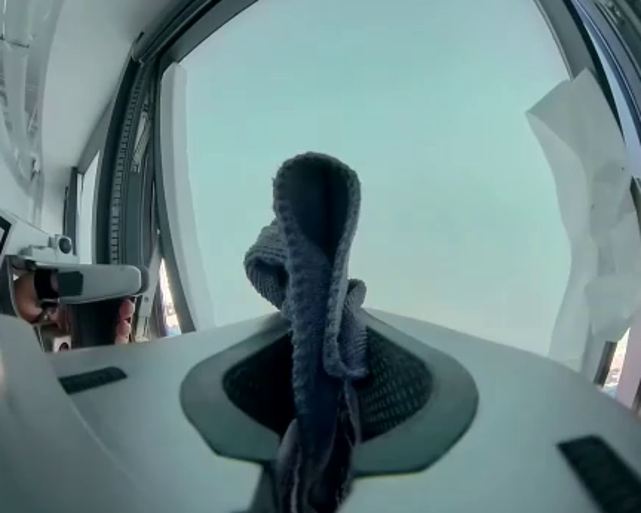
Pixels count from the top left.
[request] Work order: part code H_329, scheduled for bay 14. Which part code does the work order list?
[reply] H_329
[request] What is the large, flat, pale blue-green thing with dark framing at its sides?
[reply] A window pane
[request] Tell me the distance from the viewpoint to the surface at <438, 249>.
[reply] 25.5 cm
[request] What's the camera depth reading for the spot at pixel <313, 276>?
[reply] 7.8 cm
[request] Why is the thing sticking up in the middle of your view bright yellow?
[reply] It isn't bright yellow; it is a dark greyish blue.
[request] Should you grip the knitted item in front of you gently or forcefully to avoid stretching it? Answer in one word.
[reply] Gently
